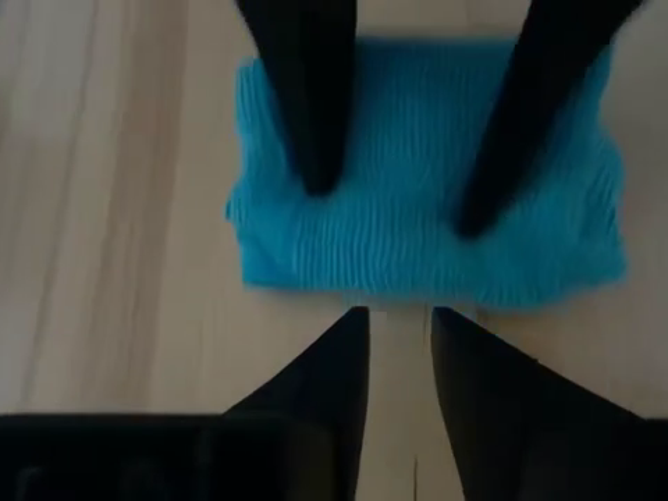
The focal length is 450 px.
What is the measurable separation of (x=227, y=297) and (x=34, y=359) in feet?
0.26

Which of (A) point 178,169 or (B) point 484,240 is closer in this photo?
(B) point 484,240

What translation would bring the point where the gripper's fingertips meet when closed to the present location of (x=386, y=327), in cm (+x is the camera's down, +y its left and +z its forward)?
(0.3, 0.3, 2.8)

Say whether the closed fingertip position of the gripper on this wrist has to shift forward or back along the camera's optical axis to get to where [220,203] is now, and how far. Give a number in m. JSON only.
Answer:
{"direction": "forward", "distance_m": 0.056}

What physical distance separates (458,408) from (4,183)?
0.20 metres

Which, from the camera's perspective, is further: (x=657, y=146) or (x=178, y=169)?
(x=178, y=169)

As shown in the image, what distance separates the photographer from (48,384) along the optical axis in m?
0.17

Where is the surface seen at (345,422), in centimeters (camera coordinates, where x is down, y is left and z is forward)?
(2.8, -0.2, 7.3)

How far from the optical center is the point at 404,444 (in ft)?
0.41

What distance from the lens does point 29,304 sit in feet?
0.58

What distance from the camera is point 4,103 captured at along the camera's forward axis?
0.21 metres

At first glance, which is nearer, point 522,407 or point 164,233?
point 522,407

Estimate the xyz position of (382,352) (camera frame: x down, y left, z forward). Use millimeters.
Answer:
(31, -15, 134)

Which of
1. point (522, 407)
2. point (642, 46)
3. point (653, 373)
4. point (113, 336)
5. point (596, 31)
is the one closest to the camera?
point (522, 407)

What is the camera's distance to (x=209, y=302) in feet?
0.51

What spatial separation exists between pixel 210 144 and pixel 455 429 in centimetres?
13.2

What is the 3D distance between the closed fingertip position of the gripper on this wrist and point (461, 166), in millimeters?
46

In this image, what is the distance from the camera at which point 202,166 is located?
0.17 m

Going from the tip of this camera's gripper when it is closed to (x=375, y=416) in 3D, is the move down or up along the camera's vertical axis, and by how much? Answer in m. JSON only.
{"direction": "down", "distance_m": 0.028}

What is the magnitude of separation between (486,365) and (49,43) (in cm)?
23.5

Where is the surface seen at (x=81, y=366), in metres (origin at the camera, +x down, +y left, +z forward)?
(0.041, 0.088, 0.163)

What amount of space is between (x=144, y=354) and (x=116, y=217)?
0.176 feet

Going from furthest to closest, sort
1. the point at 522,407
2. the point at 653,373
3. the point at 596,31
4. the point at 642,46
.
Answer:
the point at 642,46
the point at 653,373
the point at 596,31
the point at 522,407

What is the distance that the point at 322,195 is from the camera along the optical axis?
0.423 feet

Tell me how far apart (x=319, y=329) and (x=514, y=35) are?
0.12 metres

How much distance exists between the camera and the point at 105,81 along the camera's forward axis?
196mm

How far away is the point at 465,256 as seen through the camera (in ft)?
0.39
